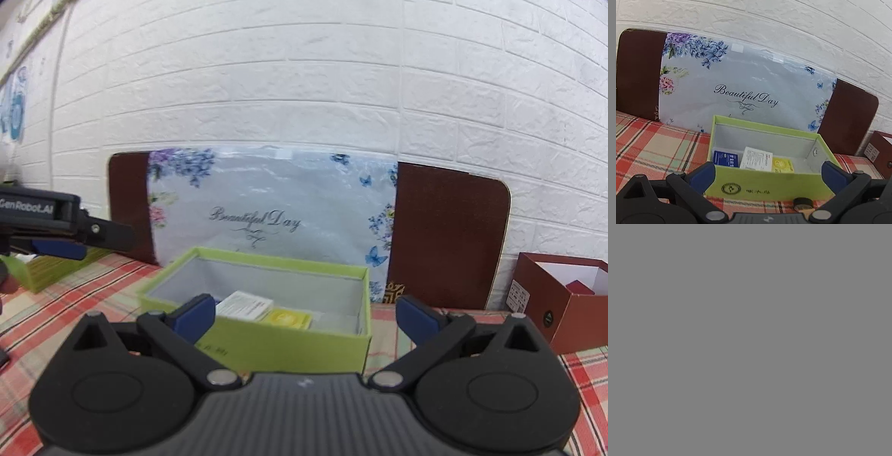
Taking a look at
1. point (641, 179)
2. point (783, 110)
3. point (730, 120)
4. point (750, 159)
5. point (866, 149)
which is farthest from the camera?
point (866, 149)

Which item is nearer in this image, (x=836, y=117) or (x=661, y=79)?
(x=661, y=79)

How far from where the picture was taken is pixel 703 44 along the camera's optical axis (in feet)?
1.36

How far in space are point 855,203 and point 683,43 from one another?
18.16 inches

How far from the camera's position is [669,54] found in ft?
1.34

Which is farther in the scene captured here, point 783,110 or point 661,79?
point 783,110

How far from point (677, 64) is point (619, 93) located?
0.23 meters

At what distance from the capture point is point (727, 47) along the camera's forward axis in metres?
0.42

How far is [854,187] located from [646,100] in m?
0.53

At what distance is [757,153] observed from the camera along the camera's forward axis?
1.306 feet

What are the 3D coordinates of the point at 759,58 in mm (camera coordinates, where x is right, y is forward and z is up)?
(12, 439, 134)

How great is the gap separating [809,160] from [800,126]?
106 millimetres

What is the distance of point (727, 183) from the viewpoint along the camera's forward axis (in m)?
0.29

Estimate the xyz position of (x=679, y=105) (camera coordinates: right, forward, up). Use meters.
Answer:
(-0.204, 0.467, 0.018)

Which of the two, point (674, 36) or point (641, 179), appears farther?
point (674, 36)

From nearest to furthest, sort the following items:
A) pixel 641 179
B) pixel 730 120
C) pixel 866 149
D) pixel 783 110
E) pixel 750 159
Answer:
pixel 641 179
pixel 750 159
pixel 730 120
pixel 783 110
pixel 866 149

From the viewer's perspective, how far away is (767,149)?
451 millimetres

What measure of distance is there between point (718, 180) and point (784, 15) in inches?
16.24

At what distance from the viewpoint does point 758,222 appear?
0.181 ft

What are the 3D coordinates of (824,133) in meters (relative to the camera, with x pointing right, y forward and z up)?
(0.224, 0.544, -0.068)

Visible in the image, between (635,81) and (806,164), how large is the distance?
0.54 m

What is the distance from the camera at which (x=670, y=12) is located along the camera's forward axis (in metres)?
0.39

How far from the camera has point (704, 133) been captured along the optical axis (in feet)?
1.63
